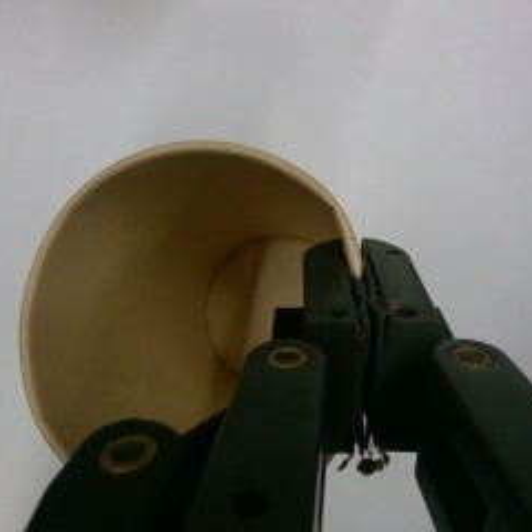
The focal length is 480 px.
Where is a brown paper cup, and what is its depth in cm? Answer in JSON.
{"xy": [167, 271], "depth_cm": 14.7}
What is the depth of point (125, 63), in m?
0.26
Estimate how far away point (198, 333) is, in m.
0.17
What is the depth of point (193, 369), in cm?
16.1
